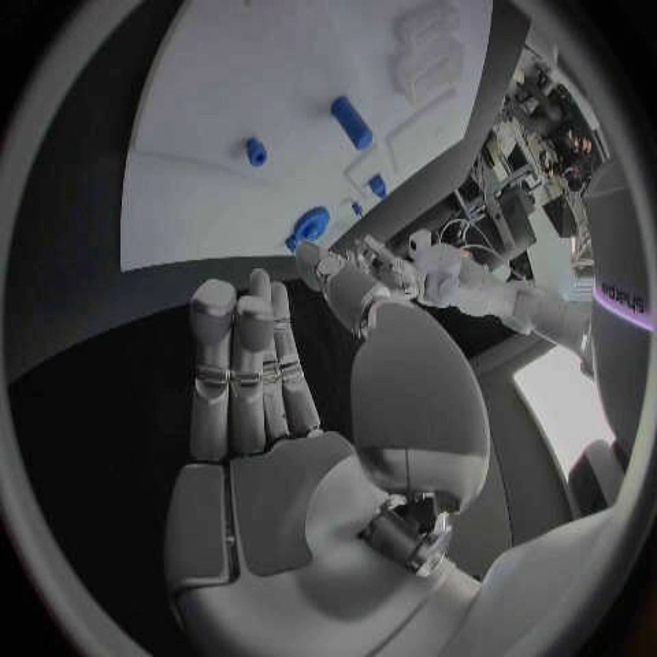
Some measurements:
Along the camera's viewing axis, the spot at (x=364, y=229) is 18.4 inches out.
Going straight from the spot at (x=260, y=232) to the spot at (x=274, y=151) covers 4.3 inches.
The camera is separated from the spot at (x=274, y=151) by 5.0 inches.
In this image, the depth of the spot at (x=334, y=164) is roughly 7.3 inches.
The distance between the camera and the spot at (x=260, y=232) comes out to 8.9 inches.
